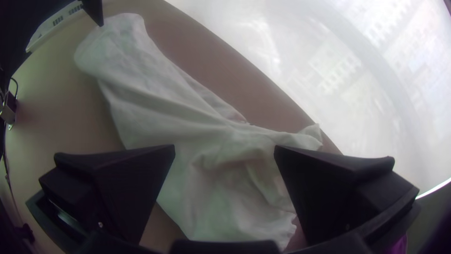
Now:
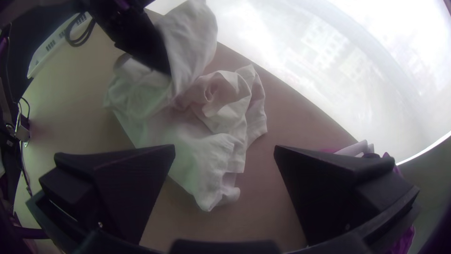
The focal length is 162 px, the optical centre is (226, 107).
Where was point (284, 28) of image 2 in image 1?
[293, 46]
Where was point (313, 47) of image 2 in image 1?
[320, 71]
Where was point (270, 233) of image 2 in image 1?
out of view
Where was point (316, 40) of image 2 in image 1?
[325, 64]
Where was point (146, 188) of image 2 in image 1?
on the gripper
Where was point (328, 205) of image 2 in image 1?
on the gripper
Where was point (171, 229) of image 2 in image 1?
out of view
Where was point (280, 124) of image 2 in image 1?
hidden
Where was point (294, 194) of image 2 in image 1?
on the gripper
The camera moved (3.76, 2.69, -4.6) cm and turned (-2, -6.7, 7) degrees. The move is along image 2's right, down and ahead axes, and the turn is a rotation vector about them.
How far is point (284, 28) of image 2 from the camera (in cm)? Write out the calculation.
Match in image 1: (293, 46)
Lens distortion: too large to triangulate
Estimated depth: about 42.2 cm
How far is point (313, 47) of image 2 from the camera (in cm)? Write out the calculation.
Match in image 1: (320, 71)
Lens distortion: too large to triangulate
Estimated depth: about 40.5 cm
